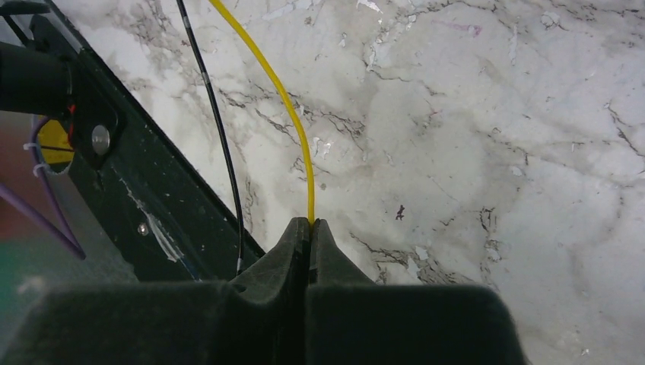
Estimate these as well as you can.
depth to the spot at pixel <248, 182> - 24.9 cm
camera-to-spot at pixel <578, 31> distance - 15.3 cm
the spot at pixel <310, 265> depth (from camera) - 9.2 cm
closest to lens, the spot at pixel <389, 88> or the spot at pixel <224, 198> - the spot at pixel <389, 88>
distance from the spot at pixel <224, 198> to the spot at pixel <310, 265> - 18.5 cm
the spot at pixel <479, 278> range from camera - 17.8 cm
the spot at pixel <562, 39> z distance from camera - 15.6 cm
